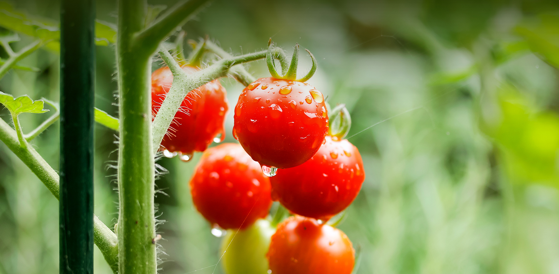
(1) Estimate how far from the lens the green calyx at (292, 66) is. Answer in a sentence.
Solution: The green calyx at (292, 66) sits about 4.5 in away.
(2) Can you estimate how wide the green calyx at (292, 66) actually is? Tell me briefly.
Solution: roughly 0.6 in
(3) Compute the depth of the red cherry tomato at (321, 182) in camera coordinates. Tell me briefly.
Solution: Close to 5.0 in.
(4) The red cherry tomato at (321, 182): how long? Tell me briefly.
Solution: Approximately 1.1 in.
